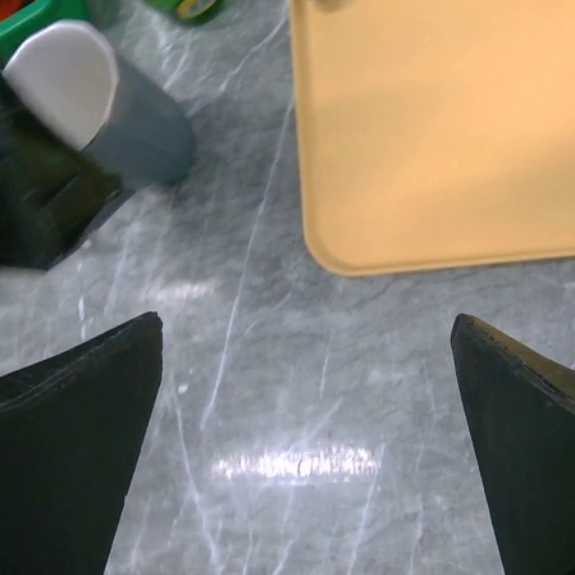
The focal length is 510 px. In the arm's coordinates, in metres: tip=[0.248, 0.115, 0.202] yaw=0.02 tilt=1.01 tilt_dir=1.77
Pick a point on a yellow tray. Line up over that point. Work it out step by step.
Yellow tray: at (478, 127)
Going straight down, the gripper lands at: (402, 322)
Gap right in the image ≈ 0.053 m
Gap up in the image ≈ 0.128 m
Image right, in the arm's axes = (cos(yaw), sin(yaw)) = (cos(0.02), sin(0.02)) = (1.000, 0.020)
Image up, in the arm's axes = (-sin(yaw), cos(yaw)) = (-0.020, 1.000)
Move = gap right * image right + gap up * image up = 0.053 * (1.000, 0.020) + 0.128 * (-0.020, 1.000) = (0.050, 0.129) m
New position = tip + move = (0.248, 0.115) + (0.050, 0.129) = (0.298, 0.244) m
Distance to move = sqrt(0.050^2 + 0.129^2) = 0.138 m
Lined up to begin with (within 0.02 m)? 0.138 >= 0.02, so no
